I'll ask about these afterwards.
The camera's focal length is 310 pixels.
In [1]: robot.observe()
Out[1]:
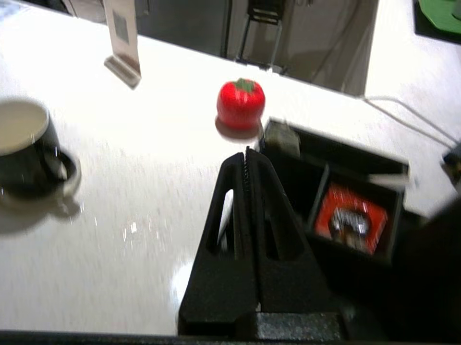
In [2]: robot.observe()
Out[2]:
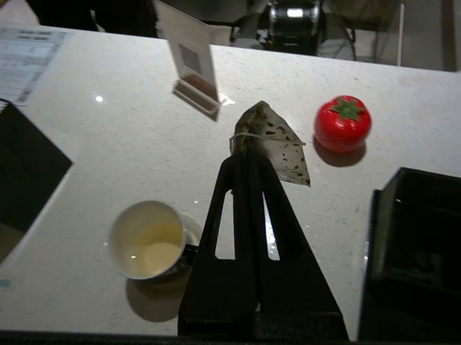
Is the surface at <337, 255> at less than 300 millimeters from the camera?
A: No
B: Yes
A
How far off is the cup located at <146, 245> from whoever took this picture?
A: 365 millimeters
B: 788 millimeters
A
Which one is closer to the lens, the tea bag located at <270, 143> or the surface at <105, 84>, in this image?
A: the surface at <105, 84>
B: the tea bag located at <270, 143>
B
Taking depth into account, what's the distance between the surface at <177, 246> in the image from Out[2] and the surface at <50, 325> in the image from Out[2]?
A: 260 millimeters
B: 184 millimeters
B
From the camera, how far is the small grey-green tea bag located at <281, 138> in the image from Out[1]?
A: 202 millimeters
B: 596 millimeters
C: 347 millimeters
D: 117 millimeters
C
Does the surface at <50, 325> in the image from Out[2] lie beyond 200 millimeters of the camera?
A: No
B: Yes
B
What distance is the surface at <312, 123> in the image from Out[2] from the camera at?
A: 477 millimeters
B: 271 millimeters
A
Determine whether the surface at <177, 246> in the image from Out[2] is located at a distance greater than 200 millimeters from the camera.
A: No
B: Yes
B
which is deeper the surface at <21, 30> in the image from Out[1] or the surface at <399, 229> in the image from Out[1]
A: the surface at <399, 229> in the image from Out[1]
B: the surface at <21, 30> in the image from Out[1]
B
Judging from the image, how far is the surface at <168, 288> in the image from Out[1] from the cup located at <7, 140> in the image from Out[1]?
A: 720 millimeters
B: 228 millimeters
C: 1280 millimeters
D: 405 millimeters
B
